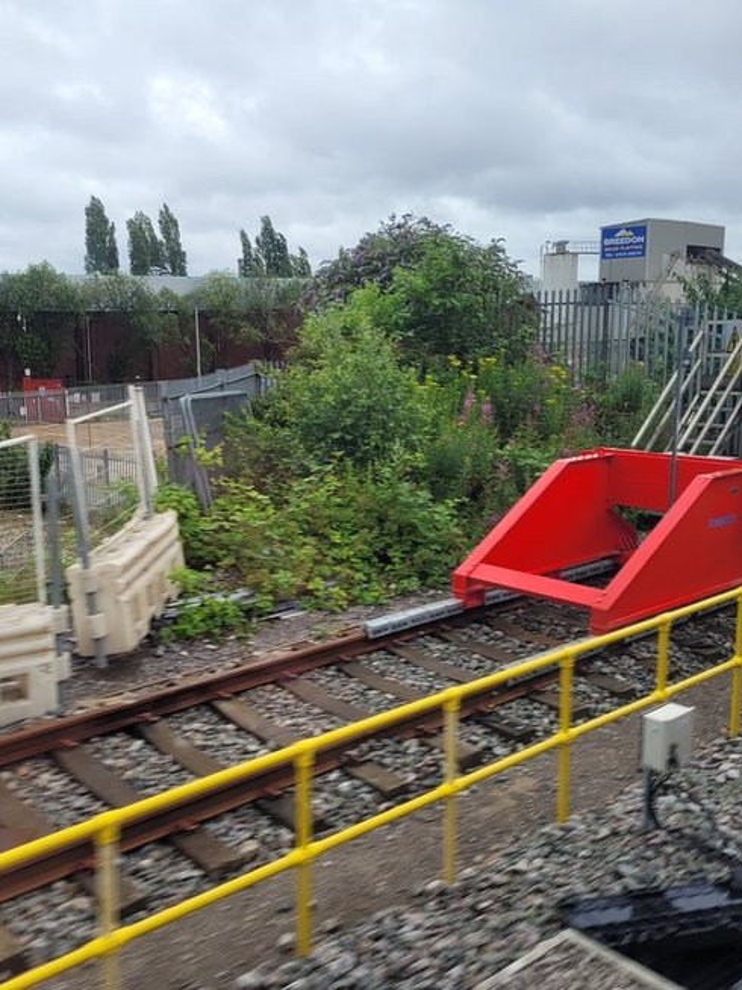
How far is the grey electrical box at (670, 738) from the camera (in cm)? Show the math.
Edge pixels: (666, 703), (666, 772)
Actual size ≈ 34.7 cm
Size in the image = 772 − 703 = 69 px
Focal length ≈ 970 px
Depth = focal length × actual size / size in the image = 970 × 34.7 / 69 = 487.8 cm
